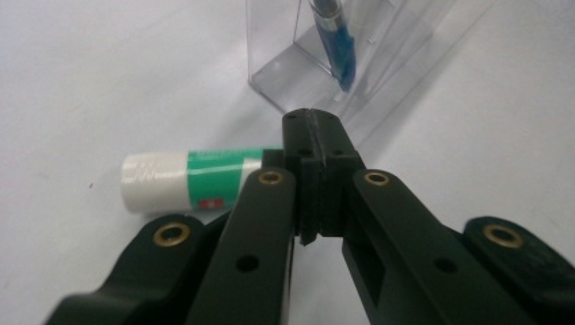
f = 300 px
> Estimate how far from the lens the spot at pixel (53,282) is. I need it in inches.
About 4.7 inches.
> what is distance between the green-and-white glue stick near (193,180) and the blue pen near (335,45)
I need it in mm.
About 84 millimetres.
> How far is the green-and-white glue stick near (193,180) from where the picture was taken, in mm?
About 118 millimetres.
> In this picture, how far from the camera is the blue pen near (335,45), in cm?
About 12.9 centimetres.
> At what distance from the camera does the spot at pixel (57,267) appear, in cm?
About 12.2 centimetres.
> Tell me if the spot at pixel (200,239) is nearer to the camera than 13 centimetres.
Yes.
